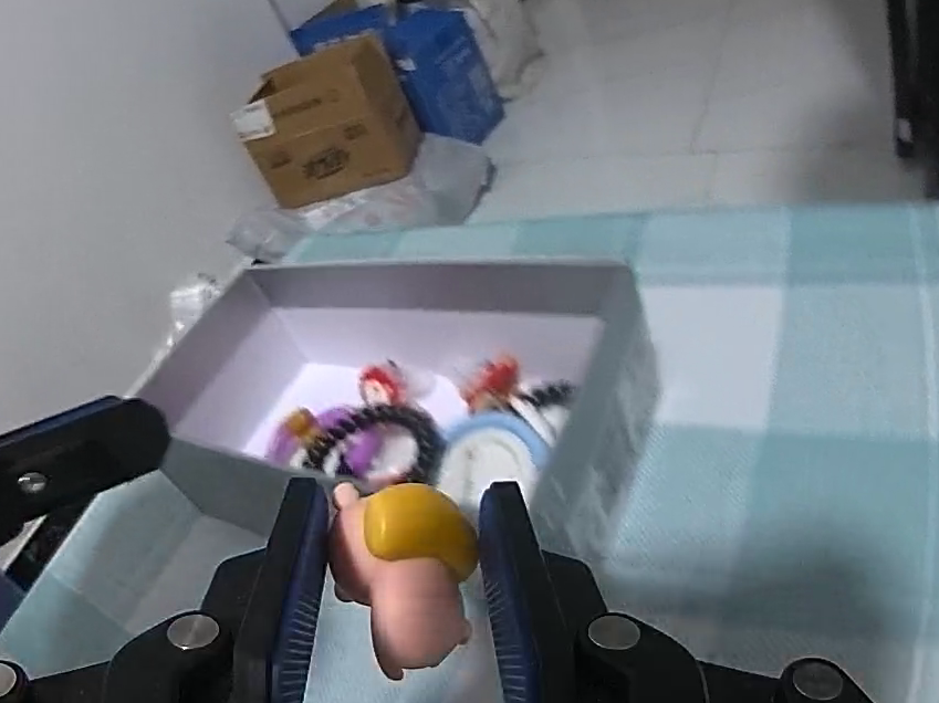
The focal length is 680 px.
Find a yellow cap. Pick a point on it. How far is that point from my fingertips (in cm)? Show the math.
Where the fingertips would meet: pixel (411, 510), depth ≈ 12.9 cm
Yellow cap: pixel (409, 521), depth ≈ 10.6 cm
Forward = object depth - fingertip depth = 10.6 - 12.9 = -2.3 cm
Right of the fingertips ≈ 0.0 cm
Down from the fingertips ≈ -0.5 cm
Distance = √(forward² + right² + down²) = √((-2.3)² + 0.0² + (-0.5)²) = 2.4 cm
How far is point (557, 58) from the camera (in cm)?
165.0
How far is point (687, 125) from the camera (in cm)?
116.5
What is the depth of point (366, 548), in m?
0.109
